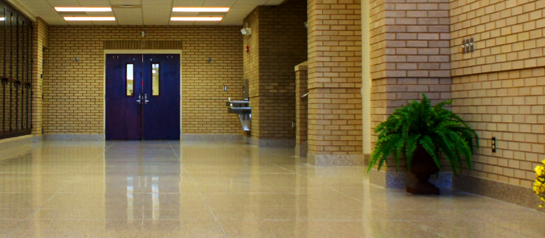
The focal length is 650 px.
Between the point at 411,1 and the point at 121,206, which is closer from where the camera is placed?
the point at 121,206

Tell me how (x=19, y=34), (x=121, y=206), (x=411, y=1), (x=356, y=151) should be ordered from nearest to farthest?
(x=121, y=206)
(x=411, y=1)
(x=356, y=151)
(x=19, y=34)

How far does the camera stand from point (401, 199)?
5889 mm

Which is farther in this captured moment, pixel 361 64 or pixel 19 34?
pixel 19 34

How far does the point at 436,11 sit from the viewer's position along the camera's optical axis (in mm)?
6856

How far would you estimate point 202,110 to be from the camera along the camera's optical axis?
18.2 metres

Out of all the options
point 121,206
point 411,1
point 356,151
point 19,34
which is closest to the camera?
point 121,206

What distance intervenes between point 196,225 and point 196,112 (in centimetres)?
1408

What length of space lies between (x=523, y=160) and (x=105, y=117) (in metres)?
14.1

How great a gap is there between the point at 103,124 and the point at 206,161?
8.51 meters

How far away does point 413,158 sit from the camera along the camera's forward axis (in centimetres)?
623

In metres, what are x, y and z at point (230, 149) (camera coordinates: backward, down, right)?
(-13.88, 0.64, -0.92)

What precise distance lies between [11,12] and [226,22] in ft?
20.1

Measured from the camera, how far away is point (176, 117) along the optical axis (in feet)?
60.6

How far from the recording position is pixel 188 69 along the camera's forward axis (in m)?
18.1

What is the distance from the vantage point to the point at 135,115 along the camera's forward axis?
18.4 metres

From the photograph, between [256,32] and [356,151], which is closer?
[356,151]

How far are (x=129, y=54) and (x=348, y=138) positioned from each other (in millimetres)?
10040

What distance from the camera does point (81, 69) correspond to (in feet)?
57.9

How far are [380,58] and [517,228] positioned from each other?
2790mm

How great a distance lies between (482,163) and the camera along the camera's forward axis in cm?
629

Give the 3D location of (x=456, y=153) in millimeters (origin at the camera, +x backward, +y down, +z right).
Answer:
(-5945, 301, 1496)

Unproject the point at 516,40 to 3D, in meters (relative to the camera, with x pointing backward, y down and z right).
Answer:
(-5.62, -0.61, 1.84)
